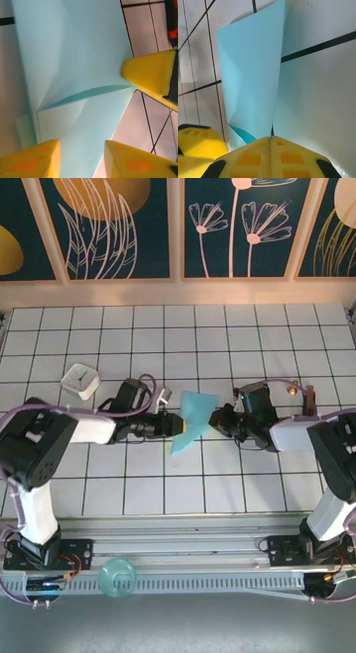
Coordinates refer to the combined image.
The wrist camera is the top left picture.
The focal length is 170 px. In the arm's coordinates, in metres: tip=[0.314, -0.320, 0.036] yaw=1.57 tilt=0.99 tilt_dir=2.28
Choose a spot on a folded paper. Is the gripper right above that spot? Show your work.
Folded paper: pixel (80, 61)
Going straight down, the gripper lands at: (51, 141)
Offset right in the picture ≈ 0.028 m
Offset up in the picture ≈ 0.060 m
Picture right, in the arm's axes = (cos(yaw), sin(yaw)) = (cos(1.57), sin(1.57)) = (0.001, 1.000)
Picture up, in the arm's axes = (-sin(yaw), cos(yaw)) = (-1.000, 0.001)
Move = offset right × picture right + offset up × picture up = 0.028 × (0.001, 1.000) + 0.060 × (-1.000, 0.001) = (-0.060, 0.028) m
Goal = tip + move = (0.314, -0.320) + (-0.060, 0.028) = (0.254, -0.292) m
Distance to move = √((-0.060)² + 0.028²) = 0.066 m
Lined up (within 0.02 m)? 0.066 ≥ 0.02, so no
